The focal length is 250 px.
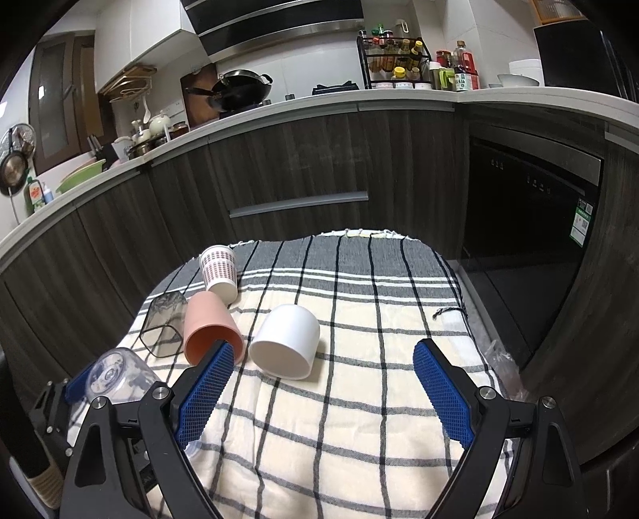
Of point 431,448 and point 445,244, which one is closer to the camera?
point 431,448

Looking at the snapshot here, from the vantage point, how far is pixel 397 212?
93.7 cm

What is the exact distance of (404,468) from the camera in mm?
154

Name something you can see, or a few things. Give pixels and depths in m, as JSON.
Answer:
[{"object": "white cup", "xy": [288, 339], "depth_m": 0.227}, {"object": "checked cloth", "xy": [360, 419], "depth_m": 0.205}]

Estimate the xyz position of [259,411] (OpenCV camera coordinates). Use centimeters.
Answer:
(-6.8, 14.5, 22.6)

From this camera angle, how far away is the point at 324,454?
7.06 inches

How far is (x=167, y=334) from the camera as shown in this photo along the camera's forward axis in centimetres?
33.6

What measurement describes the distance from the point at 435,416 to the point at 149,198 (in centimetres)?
129.6

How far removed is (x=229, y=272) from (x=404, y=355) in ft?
0.965

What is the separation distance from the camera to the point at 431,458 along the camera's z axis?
0.154 meters

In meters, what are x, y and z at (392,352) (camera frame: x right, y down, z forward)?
(0.079, 0.090, 0.265)

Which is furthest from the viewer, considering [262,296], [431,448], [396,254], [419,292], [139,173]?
[139,173]

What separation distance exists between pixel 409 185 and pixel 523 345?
2.284 ft

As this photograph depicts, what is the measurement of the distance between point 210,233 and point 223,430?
1.034m

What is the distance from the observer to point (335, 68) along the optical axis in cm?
101.8

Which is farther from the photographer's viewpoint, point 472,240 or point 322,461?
point 472,240

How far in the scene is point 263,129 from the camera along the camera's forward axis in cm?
78.5

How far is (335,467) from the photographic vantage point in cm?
16.7
